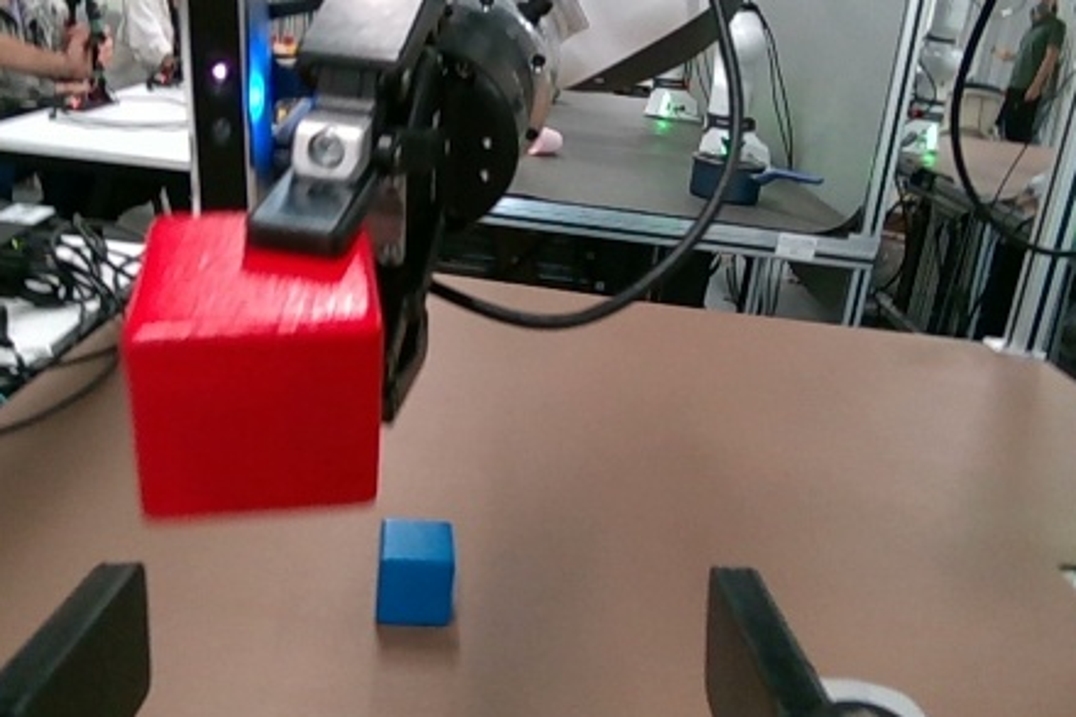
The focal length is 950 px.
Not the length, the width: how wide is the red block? 6.8 cm.
